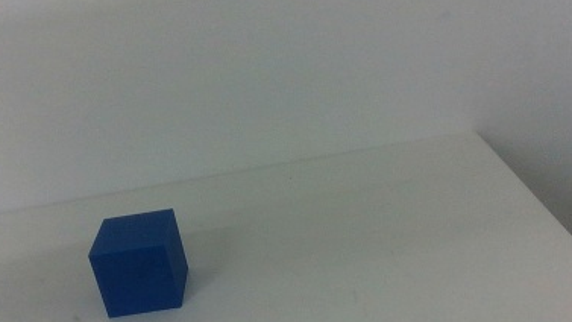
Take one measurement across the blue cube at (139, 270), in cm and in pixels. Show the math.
True size: about 6.7 cm
Opposite edges: (131, 216), (146, 312)
Apparent size = sqrt((146 - 131)^2 + (312 - 216)^2) = 97 px
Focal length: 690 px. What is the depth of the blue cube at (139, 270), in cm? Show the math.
Depth = focal length * true size / apparent size = 690 * 6.7 / 97 = 47.7 cm
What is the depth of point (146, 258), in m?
0.445
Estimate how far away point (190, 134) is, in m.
0.653
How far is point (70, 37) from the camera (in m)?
0.605
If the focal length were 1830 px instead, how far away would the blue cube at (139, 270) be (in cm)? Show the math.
Depth = focal length * true size / apparent size = 1830 * 6.7 / 97 = 126.4 cm
